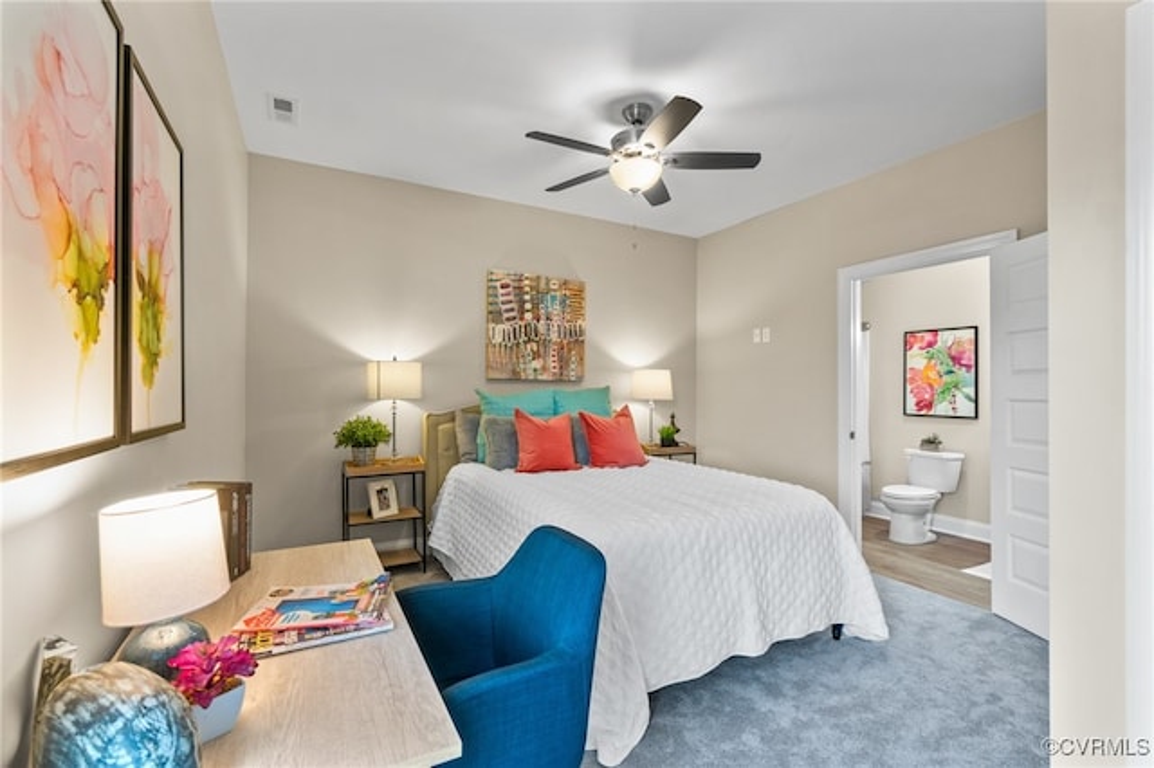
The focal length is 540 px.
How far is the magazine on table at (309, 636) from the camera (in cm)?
111.8
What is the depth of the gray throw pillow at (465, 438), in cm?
371.1
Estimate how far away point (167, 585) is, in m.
0.849
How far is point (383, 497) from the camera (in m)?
3.531
